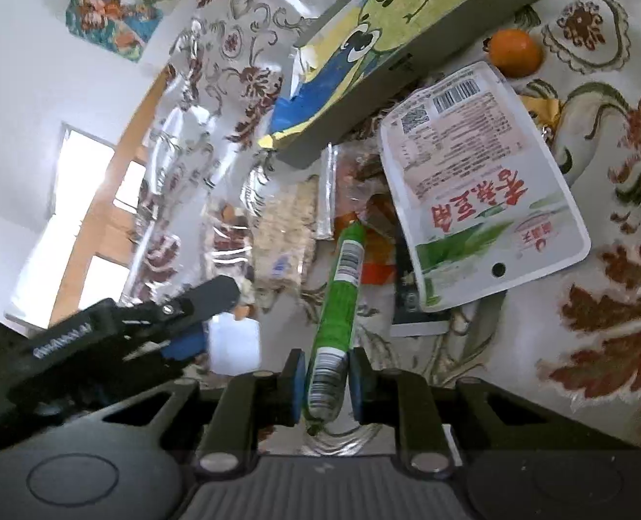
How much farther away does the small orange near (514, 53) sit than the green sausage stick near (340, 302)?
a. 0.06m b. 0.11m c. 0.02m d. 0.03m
d
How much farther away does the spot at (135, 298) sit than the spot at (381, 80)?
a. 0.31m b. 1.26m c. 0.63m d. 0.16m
d
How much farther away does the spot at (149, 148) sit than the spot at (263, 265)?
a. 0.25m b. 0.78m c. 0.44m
c
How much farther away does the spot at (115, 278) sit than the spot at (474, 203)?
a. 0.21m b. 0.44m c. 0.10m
b
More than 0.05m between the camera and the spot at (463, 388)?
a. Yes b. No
a
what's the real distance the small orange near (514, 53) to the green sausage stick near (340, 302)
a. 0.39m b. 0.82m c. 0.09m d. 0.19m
d
